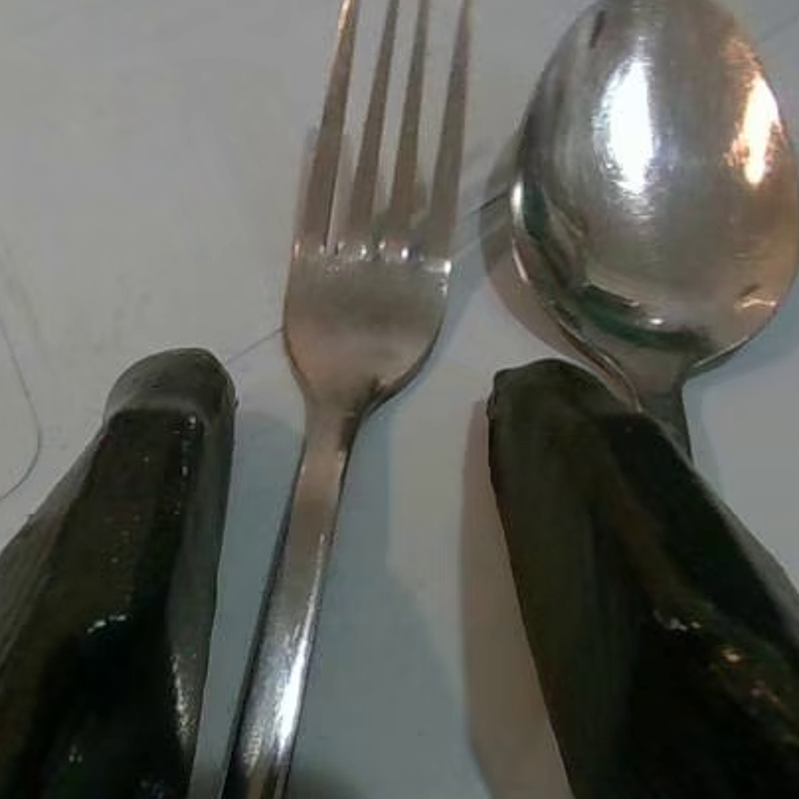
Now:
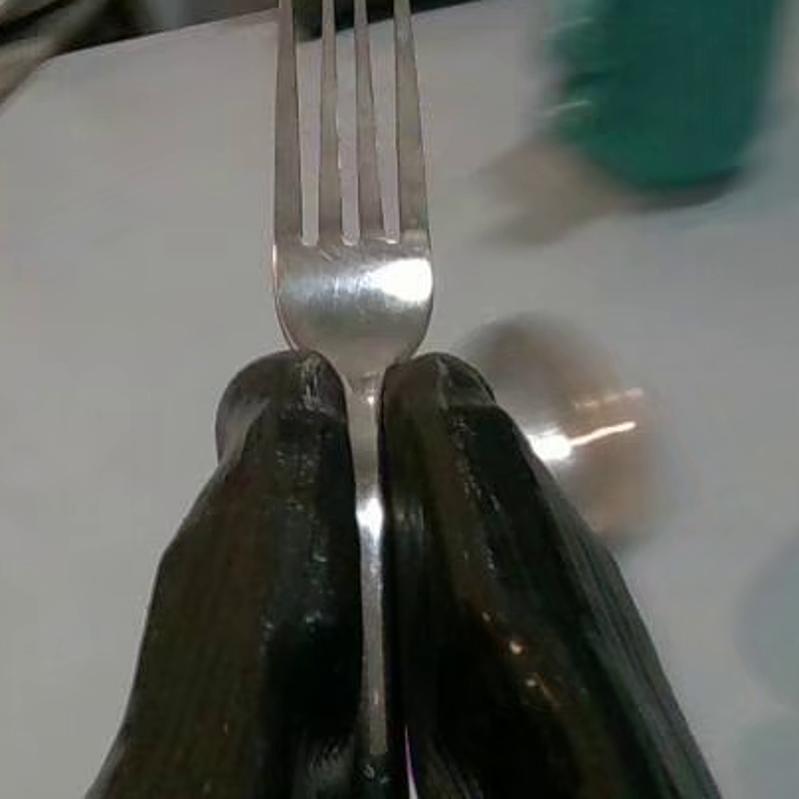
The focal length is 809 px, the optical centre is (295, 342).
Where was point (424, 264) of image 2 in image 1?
moved
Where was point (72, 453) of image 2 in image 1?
[21, 68]
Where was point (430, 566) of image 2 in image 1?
on the gripper
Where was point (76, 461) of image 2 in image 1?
[23, 80]
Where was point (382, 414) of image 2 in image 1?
on the gripper
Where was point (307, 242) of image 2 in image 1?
moved
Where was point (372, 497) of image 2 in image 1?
moved
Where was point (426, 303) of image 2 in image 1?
moved
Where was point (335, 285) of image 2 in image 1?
moved
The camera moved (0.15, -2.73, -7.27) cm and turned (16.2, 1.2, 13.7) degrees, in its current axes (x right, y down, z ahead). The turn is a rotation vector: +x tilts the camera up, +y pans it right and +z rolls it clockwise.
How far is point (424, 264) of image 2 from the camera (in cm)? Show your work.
Match in image 1: it moved, so can't triangulate
Depth by eye: about 11.4 cm
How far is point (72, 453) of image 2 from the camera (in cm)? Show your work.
Match in image 1: (21, 68)
Lens distortion: small
With the camera's turn undone = (21, 68) rotated by (-16.2, -1.2, -13.7) degrees = (-15, 374)
Disparity in x = -15 - 72 = -87 px
Pixels from centre = -15 - 295 = -310 px
Depth = (focal length * move right - pixels from centre * move ahead) / disparity = (809 * 0.15 - (-310) * (-7.27)) / (-87) = (121.35 - 2253.7) / (-87) = -2132.35 / (-87) = 24.5 cm
